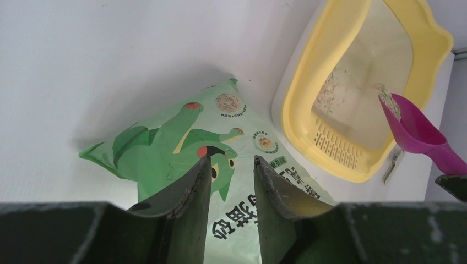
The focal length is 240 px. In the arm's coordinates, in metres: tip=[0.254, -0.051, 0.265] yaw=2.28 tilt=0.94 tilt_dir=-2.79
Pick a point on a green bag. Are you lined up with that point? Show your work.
Green bag: at (210, 126)
Going straight down, the gripper lands at: (179, 145)
Gap right in the image ≈ 0.037 m
Gap up in the image ≈ 0.023 m
Image right, in the arm's axes = (cos(yaw), sin(yaw)) = (cos(2.28), sin(2.28)) = (-0.651, 0.759)
Image up, in the arm's axes = (-sin(yaw), cos(yaw)) = (-0.759, -0.651)
Move = gap right × image right + gap up × image up = 0.037 × (-0.651, 0.759) + 0.023 × (-0.759, -0.651) = (-0.042, 0.013) m
New position = tip + move = (0.254, -0.051) + (-0.042, 0.013) = (0.212, -0.038) m
Distance to move = √((-0.042)² + 0.013²) = 0.044 m
Lined up (within 0.02 m)? 0.044 ≥ 0.02, so no
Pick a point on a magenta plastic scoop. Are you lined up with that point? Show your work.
Magenta plastic scoop: at (421, 139)
Going straight down, the gripper lands at: (179, 145)
Gap right in the image ≈ 0.338 m
Gap up in the image ≈ 0.002 m
Image right, in the arm's axes = (cos(yaw), sin(yaw)) = (cos(2.28), sin(2.28)) = (-0.651, 0.759)
Image up, in the arm's axes = (-sin(yaw), cos(yaw)) = (-0.759, -0.651)
Move = gap right × image right + gap up × image up = 0.338 × (-0.651, 0.759) + 0.002 × (-0.759, -0.651) = (-0.222, 0.255) m
New position = tip + move = (0.254, -0.051) + (-0.222, 0.255) = (0.032, 0.204) m
Distance to move = √((-0.222)² + 0.255²) = 0.338 m
Lined up (within 0.02 m)? 0.338 ≥ 0.02, so no
